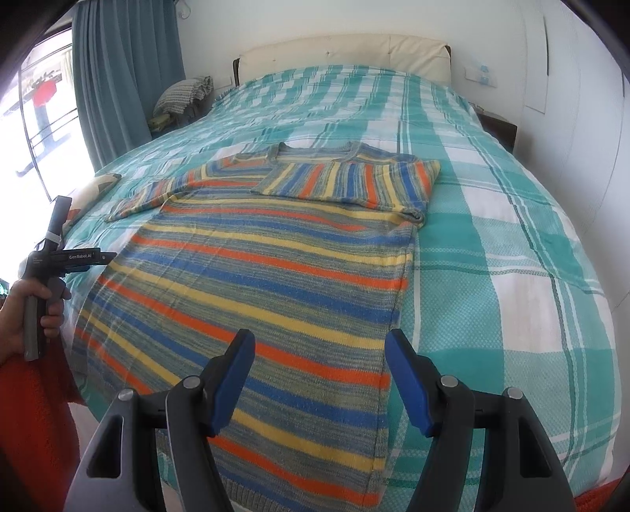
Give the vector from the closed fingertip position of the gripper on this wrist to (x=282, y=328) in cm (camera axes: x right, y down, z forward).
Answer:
(-2.7, 0.6, 4.1)

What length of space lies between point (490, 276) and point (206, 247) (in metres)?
0.29

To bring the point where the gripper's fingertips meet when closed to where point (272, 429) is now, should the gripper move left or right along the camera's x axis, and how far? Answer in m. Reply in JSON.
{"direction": "left", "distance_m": 0.029}

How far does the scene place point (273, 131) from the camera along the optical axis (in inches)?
21.48

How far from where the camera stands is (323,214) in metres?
0.27

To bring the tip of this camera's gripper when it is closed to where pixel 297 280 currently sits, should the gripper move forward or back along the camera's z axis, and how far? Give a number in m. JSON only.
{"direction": "forward", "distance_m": 0.069}

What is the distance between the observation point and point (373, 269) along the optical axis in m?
0.20

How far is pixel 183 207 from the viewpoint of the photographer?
0.33 m

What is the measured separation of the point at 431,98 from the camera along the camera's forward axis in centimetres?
97.5

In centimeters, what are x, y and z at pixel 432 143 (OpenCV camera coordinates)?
(23.3, -26.0, 40.8)

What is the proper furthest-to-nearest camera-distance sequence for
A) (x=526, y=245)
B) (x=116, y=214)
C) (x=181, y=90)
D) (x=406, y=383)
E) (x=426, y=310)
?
1. (x=181, y=90)
2. (x=116, y=214)
3. (x=526, y=245)
4. (x=426, y=310)
5. (x=406, y=383)

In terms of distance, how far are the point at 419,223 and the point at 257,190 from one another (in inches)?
8.79

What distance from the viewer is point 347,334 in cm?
16.3

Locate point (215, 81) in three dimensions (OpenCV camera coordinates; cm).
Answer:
(-102.7, -187.5, 170.0)

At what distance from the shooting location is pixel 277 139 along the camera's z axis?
508 mm

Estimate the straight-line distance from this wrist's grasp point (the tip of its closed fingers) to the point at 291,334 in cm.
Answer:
4.3

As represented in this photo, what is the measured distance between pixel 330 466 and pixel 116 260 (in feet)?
1.14

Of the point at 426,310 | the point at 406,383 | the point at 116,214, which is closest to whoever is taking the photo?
the point at 406,383

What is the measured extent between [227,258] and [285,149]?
12.60 inches

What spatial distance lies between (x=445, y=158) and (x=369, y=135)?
0.599 ft

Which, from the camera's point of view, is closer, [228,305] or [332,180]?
[228,305]

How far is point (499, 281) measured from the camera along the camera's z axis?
176 millimetres

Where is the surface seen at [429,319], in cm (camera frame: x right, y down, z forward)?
(8.3, 3.7, 16.7)

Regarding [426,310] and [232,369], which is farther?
[426,310]

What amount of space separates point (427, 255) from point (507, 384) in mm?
136

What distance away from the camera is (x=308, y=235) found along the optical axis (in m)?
0.24

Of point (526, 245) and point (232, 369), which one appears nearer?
point (232, 369)
